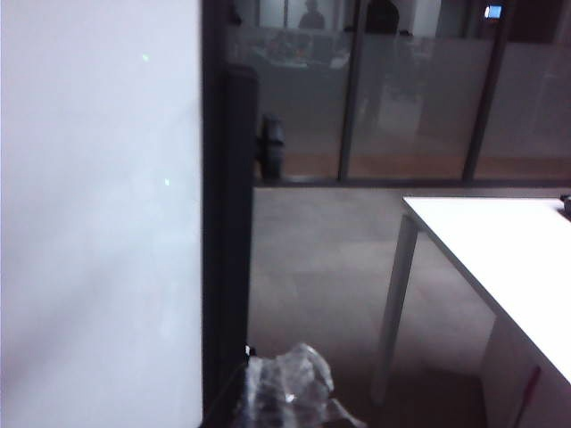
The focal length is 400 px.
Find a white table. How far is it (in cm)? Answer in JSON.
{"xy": [500, 251], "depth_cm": 92.4}
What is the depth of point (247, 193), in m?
0.28
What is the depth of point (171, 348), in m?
0.34
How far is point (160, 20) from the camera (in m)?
0.24
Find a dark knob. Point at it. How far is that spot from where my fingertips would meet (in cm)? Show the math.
Where the fingertips would meet: at (252, 370), depth ≈ 9.6 cm
Dark knob: at (269, 144), depth ≈ 26.8 cm
Forward = object depth - fingertip depth = 26.8 - 9.6 = 17.2 cm
Right of the fingertips ≈ -0.5 cm
Down from the fingertips ≈ -8.3 cm
Distance = √(forward² + right² + down²) = √(17.2² + (-0.5)² + (-8.3)²) = 19.1 cm
